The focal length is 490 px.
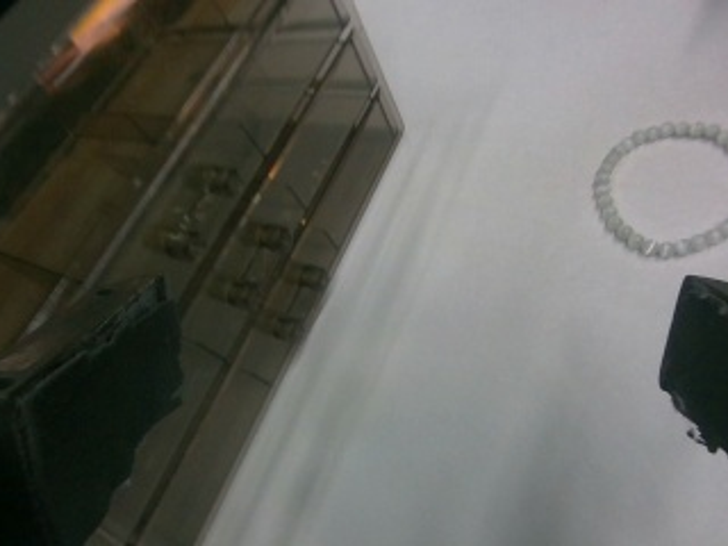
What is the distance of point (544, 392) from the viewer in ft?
0.583

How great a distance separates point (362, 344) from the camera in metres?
0.213

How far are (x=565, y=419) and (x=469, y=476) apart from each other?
1.54 inches

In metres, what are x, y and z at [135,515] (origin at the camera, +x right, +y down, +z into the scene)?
(-0.079, 0.083, 0.170)

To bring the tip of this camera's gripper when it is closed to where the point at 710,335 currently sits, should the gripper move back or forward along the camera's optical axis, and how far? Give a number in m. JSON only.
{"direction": "back", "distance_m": 0.041}

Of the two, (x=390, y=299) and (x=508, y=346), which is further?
(x=390, y=299)

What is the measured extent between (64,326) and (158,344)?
1.5 centimetres

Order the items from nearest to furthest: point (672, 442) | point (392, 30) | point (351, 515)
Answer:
point (672, 442) < point (351, 515) < point (392, 30)

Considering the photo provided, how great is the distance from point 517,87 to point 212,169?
0.170 metres

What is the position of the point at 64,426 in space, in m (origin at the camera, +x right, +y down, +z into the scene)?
(-0.037, 0.019, 0.061)

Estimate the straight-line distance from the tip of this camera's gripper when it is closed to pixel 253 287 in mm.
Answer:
89

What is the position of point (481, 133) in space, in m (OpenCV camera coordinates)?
(0.060, -0.071, 0.249)

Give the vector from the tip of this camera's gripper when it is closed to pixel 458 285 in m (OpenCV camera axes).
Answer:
(0.028, -0.001, 0.099)

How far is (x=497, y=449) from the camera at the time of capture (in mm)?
174

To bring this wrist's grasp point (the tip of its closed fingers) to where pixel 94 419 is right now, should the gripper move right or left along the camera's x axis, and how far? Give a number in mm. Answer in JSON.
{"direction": "left", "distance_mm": 49}

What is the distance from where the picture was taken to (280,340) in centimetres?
21.3

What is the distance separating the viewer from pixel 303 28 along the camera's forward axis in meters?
0.192

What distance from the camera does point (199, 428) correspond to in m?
0.185

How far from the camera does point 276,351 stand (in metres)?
0.214

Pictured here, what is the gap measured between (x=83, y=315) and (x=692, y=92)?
25.4 centimetres

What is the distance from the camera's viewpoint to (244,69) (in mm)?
171

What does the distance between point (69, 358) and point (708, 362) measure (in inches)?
3.53

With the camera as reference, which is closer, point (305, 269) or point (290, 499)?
point (290, 499)

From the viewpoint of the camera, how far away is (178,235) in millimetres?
159

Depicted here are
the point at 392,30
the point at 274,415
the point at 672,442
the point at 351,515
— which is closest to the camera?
the point at 672,442

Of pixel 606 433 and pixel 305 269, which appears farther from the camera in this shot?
pixel 305 269

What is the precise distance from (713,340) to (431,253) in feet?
0.509
